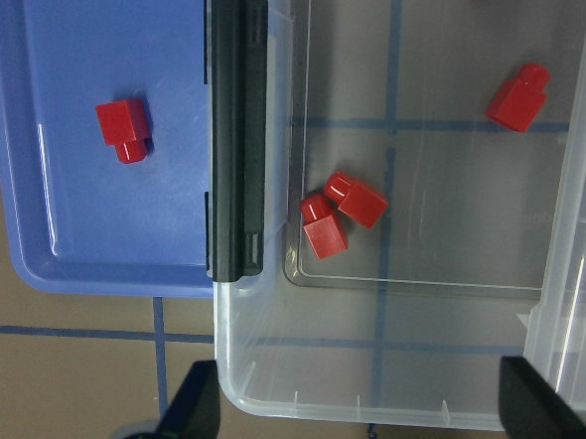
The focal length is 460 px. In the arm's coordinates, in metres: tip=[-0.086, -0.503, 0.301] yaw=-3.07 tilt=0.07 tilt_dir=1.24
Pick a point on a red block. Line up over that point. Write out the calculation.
Red block: at (122, 118)
Spot straight below the gripper: (344, 213)
Error right in the image ≈ -0.200 m
Error up in the image ≈ 0.091 m
Image right, in the arm's axes = (cos(yaw), sin(yaw)) = (cos(-3.07), sin(-3.07)) = (-0.997, -0.072)
Image up, in the arm's axes = (-sin(yaw), cos(yaw)) = (0.072, -0.997)
Move = error right × image right + error up × image up = -0.200 × (-0.997, -0.072) + 0.091 × (0.072, -0.997) = (0.206, -0.076) m
New position = tip + move = (-0.086, -0.503) + (0.206, -0.076) = (0.120, -0.579) m
Length of the move = √(0.206² + (-0.076)²) = 0.220 m
Lined up already (within 0.02 m)? 0.220 ≥ 0.02, so no
